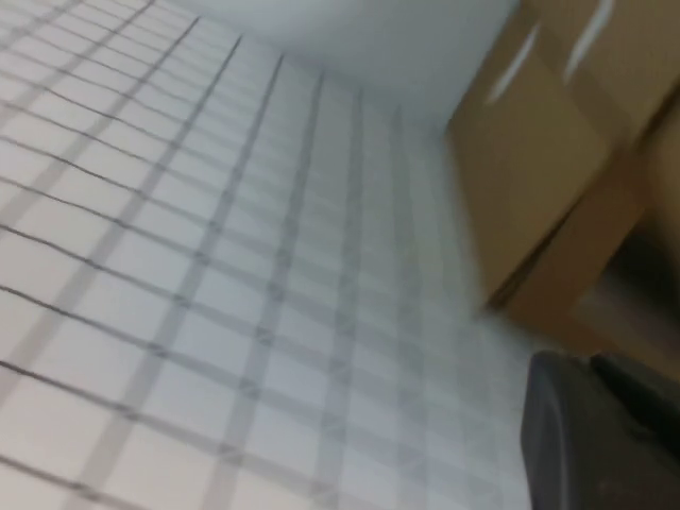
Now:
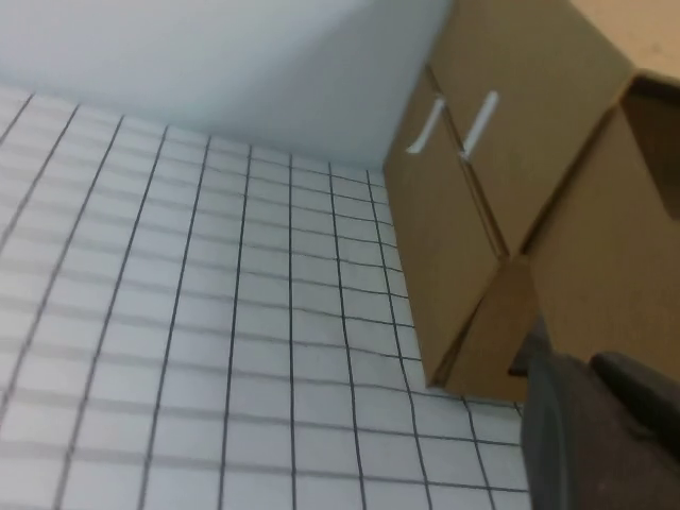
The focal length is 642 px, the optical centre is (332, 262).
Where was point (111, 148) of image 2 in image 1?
[186, 34]
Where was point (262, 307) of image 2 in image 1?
[321, 198]
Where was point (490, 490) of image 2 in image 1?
hidden
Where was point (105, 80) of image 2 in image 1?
out of view
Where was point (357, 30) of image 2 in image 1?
out of view
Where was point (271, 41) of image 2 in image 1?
out of view
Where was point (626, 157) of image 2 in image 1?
out of view
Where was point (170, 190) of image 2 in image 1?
[238, 83]
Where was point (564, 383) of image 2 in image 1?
on the gripper
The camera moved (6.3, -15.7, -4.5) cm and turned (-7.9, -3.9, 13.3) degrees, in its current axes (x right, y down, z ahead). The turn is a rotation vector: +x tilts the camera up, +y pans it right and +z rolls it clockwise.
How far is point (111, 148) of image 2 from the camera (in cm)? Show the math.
Match in image 1: (186, 34)
Lens distortion: small
With the camera's turn undone = (186, 34) rotated by (7.9, 3.9, -13.3) degrees = (163, -29)
Disparity in y = -29 − 148 = -177 px
Pixels from centre = -29 − 262 = -291 px
Depth = (focal length × move down − pixels from centre × move ahead) / disparity = (642 × (-15.7) − (-291) × (-4.5)) / (-177) = (-10079.4 − 1309.5) / (-177) = -11388.9 / (-177) = 64.3 cm
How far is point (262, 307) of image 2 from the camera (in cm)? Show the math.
Match in image 1: (321, 198)
Lens distortion: small
With the camera's turn undone = (321, 198) rotated by (7.9, 3.9, -13.3) degrees = (339, 107)
Disparity in y = 107 − 307 = -200 px
Pixels from centre = 107 − 262 = -155 px
Depth = (focal length × move down − pixels from centre × move ahead) / disparity = (642 × (-15.7) − (-155) × (-4.5)) / (-200) = (-10079.4 − 697.5) / (-200) = -10776.9 / (-200) = 53.9 cm
